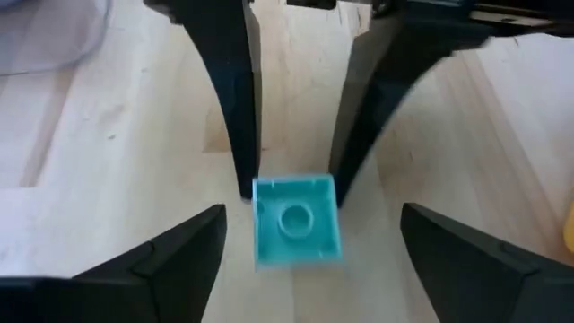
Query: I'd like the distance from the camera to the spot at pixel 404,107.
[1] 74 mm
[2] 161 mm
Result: 2
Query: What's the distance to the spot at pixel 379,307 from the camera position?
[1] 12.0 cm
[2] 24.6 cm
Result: 1
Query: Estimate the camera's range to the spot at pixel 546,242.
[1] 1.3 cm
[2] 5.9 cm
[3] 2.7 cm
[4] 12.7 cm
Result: 4
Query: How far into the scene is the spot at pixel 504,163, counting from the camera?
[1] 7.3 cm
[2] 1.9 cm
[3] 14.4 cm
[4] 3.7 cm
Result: 3
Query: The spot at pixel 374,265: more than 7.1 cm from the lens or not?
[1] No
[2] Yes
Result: 2
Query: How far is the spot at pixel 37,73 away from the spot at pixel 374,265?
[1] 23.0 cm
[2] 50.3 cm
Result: 1
